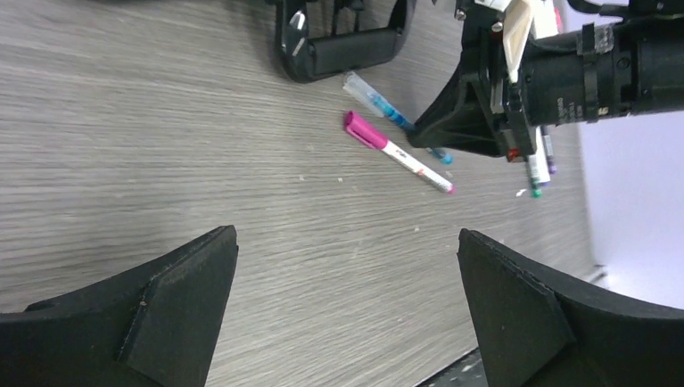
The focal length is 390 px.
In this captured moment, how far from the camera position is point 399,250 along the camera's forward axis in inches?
12.46

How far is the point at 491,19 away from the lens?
7.69 inches

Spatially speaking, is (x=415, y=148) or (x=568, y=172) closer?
(x=415, y=148)

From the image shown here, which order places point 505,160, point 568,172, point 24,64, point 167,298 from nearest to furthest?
point 167,298
point 24,64
point 505,160
point 568,172

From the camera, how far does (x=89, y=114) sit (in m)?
0.180

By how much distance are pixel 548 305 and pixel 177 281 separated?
0.293ft

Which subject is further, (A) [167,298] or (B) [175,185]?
(B) [175,185]

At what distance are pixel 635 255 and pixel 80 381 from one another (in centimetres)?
82.6

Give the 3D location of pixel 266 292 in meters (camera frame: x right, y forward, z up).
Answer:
(-0.045, 0.232, -0.059)

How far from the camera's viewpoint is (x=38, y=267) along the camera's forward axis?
163 mm

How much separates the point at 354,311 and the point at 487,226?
212 millimetres

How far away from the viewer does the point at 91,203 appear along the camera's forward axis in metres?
0.177

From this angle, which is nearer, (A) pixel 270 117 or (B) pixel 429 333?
(A) pixel 270 117

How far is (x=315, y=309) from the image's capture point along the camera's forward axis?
25.5cm

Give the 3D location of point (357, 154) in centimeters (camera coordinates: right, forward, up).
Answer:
(1.2, 29.4, 2.9)

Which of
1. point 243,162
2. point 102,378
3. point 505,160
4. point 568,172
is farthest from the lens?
point 568,172

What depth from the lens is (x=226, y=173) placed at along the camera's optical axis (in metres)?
0.222

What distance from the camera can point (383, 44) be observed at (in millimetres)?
290

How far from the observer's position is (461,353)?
14.32 inches

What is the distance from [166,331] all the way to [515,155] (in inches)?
10.11

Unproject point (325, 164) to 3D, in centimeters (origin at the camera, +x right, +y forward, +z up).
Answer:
(-1.2, 27.2, 2.0)

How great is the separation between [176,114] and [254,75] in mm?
57

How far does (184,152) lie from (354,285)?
14.9 centimetres
